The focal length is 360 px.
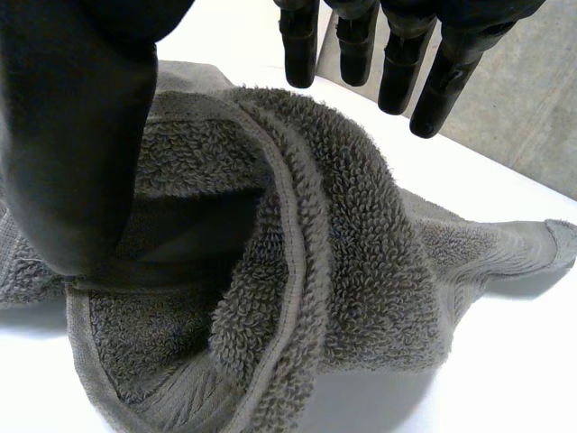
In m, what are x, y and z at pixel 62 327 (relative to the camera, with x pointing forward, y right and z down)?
(0.141, -0.089, 0.046)

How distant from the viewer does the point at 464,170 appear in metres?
0.521

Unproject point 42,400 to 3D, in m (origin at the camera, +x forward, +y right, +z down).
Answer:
(0.117, -0.081, 0.063)

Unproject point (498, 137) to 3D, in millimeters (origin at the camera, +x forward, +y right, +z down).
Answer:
(662, 399, -143)

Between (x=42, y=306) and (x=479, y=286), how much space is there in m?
0.239

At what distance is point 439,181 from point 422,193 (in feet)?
0.238

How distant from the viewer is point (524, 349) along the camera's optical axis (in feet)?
0.651

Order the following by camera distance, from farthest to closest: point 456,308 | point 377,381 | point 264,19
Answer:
point 264,19, point 456,308, point 377,381

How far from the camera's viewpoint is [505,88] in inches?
25.31

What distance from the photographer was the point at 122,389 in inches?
4.57

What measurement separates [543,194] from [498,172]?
2.85 inches

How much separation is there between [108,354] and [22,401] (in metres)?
0.029

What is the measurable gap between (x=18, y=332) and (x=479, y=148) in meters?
0.754

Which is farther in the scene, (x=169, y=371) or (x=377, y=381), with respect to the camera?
(x=377, y=381)

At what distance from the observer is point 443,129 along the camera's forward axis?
0.739m

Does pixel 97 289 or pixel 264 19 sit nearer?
pixel 97 289

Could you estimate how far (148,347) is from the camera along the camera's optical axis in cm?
12.7

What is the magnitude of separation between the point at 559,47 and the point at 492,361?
62.4 centimetres

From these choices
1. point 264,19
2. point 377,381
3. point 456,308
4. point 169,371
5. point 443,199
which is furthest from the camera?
point 264,19

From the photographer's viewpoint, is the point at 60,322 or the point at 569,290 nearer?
the point at 60,322

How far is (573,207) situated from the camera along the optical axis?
54.0cm

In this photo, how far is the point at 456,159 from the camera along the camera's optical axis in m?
0.574

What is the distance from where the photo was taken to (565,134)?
0.583 meters
